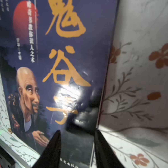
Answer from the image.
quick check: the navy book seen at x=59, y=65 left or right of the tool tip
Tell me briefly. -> My answer: left.
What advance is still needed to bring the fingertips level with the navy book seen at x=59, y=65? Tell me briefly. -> About 21 millimeters.
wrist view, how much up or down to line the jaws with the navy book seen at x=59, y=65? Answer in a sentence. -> The navy book seen at x=59, y=65 is 62 millimeters up.
